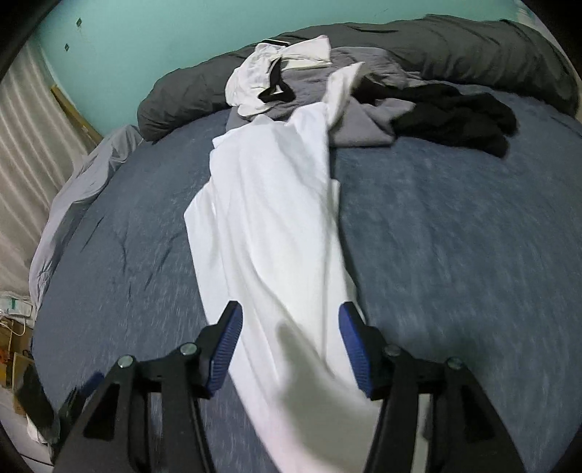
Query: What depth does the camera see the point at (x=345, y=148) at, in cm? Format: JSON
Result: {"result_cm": 32.4}
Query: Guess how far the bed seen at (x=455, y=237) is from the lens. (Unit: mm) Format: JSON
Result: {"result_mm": 190}
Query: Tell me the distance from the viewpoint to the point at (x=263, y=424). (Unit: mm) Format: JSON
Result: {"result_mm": 147}
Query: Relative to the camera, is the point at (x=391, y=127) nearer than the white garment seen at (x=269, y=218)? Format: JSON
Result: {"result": false}
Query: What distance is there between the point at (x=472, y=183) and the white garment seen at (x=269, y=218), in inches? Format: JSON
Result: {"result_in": 10.6}
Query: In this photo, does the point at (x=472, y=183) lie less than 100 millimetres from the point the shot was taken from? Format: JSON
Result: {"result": false}
